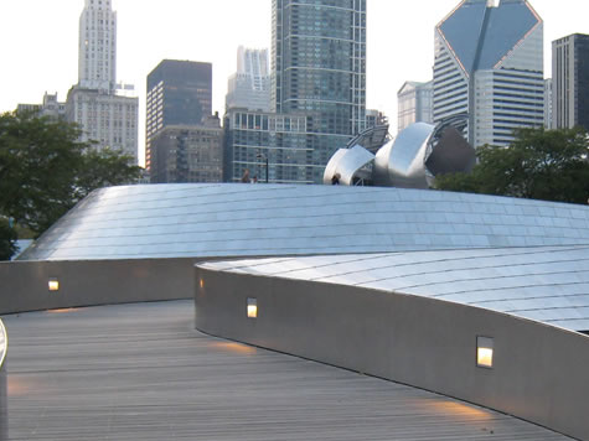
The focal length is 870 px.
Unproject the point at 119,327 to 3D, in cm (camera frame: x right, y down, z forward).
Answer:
(-339, 211, 1727)

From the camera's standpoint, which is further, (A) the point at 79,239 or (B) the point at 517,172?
(B) the point at 517,172

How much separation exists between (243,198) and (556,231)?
995cm

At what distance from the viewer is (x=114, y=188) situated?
3074 centimetres

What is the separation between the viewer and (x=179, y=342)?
14861mm

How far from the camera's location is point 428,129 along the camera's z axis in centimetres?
3654

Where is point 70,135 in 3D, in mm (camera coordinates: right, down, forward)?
(-9728, -3627, 39758)

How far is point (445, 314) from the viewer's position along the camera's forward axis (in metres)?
9.73

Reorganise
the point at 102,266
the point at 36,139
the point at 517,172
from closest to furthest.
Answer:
1. the point at 102,266
2. the point at 36,139
3. the point at 517,172

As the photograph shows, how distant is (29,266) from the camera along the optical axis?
2119cm

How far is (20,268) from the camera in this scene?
2113cm

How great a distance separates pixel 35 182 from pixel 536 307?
92.1 feet

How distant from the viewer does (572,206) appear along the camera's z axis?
2796 centimetres

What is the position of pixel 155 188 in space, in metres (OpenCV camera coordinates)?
(-4.57, -1.01, 29.80)

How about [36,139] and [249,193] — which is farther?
[36,139]

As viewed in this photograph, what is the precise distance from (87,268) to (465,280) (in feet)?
34.2

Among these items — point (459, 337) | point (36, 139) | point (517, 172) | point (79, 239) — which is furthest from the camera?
point (517, 172)

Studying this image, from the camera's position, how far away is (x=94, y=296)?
22.5m

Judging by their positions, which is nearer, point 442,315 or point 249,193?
point 442,315

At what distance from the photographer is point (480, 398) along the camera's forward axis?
30.0ft

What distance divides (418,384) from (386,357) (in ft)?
2.52

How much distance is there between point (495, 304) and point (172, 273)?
11143 mm

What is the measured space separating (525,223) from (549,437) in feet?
65.9
